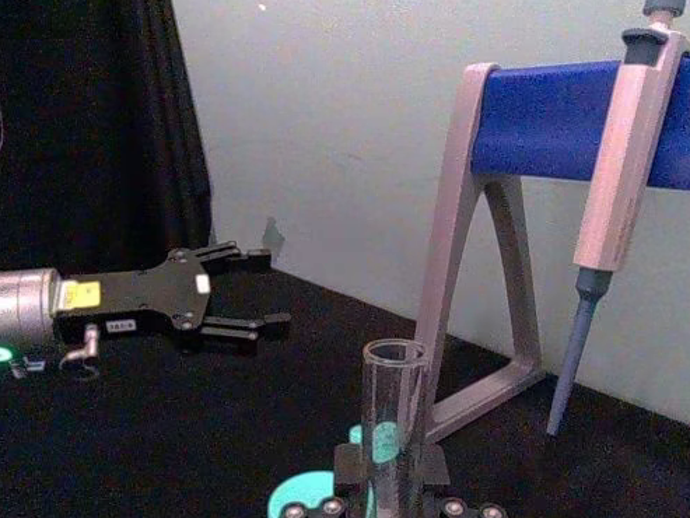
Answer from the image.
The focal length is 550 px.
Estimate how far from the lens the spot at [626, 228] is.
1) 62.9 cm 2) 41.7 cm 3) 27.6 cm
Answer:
3)
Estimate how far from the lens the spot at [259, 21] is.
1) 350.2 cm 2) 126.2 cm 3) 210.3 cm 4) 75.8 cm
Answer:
4)
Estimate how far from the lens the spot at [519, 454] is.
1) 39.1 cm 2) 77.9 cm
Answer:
1)
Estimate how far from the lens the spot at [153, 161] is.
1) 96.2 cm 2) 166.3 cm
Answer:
1)
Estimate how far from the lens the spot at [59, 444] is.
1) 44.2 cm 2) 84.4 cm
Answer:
1)
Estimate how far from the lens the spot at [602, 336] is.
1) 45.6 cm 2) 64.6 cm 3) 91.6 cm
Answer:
1)
